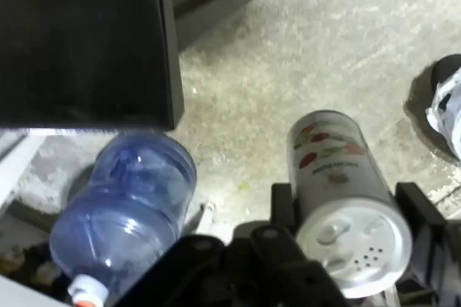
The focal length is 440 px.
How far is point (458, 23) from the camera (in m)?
1.040
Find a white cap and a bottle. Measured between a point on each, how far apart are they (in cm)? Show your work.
White cap: pixel (89, 293), depth ≈ 89.0 cm
Bottle: pixel (121, 220), depth ≈ 98.4 cm
Difference in the image plane ≈ 13.6 cm
Depth difference = 98.4 - 89.0 = 9.4 cm
Distance = √(difference in the image plane² + depth difference²) = √(13.6² + 9.4²) = 16.5 cm
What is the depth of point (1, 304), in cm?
78.3
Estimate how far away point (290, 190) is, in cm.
15.5
